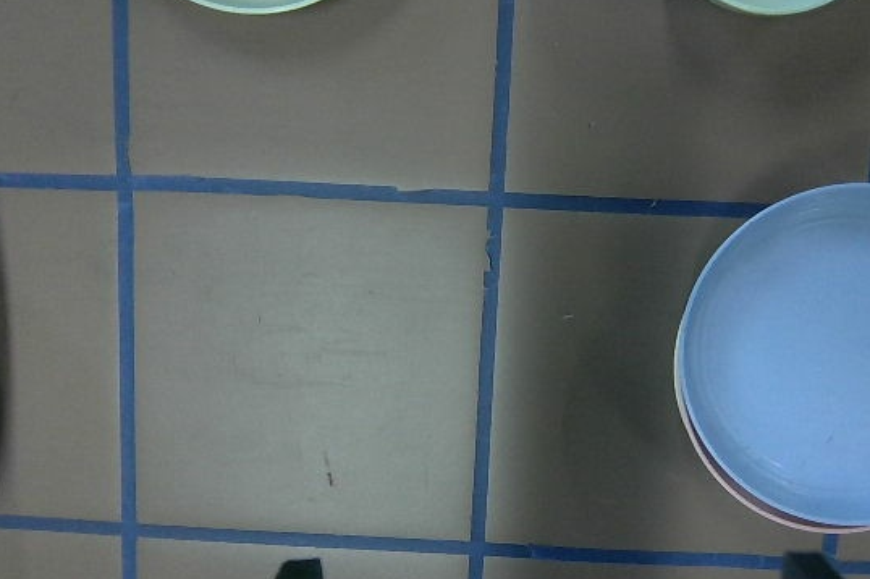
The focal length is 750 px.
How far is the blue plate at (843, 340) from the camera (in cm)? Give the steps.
Actual size ≈ 21.2 cm
Opposite edges: (840, 185), (840, 524)
Apparent size = 524 − 185 = 339 px
Depth = focal length × actual size ÷ apparent size = 750 × 21.2 ÷ 339 = 46.9 cm
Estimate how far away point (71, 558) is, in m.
0.528
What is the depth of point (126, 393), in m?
0.510
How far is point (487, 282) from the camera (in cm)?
49.5
